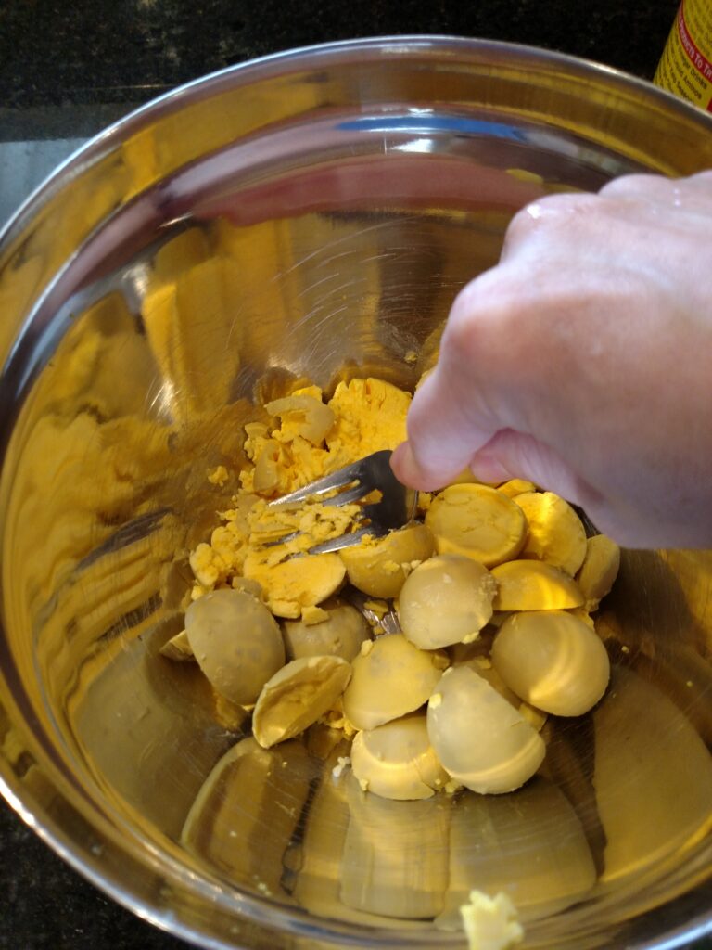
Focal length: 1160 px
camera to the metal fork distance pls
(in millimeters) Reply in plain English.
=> The metal fork sits about 509 millimetres away.
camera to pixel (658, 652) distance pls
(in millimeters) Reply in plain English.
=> Pixel (658, 652) sits about 465 millimetres away.
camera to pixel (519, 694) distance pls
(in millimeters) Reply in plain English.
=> Pixel (519, 694) sits about 459 millimetres away.
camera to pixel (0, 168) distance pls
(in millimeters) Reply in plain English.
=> Pixel (0, 168) sits about 560 millimetres away.
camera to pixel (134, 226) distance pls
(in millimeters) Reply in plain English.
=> Pixel (134, 226) sits about 439 millimetres away.
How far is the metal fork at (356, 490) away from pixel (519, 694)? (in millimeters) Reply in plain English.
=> 114 millimetres or so.
